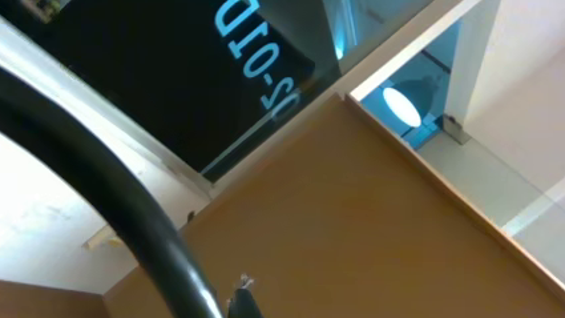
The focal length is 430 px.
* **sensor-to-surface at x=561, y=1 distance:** 61.4 inches
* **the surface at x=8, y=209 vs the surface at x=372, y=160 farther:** the surface at x=372, y=160
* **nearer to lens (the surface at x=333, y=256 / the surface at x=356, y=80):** the surface at x=333, y=256
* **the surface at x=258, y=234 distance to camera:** 40.1 inches
